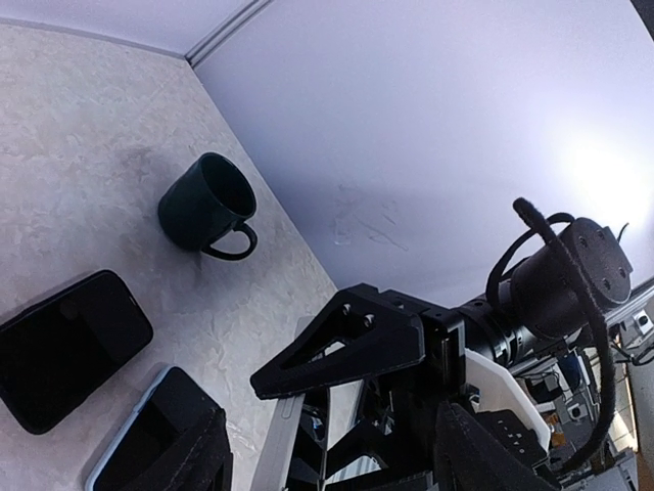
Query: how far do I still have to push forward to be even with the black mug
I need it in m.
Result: The black mug is 0.276 meters ahead.
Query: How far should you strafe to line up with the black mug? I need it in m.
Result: 0.121 meters left, approximately.
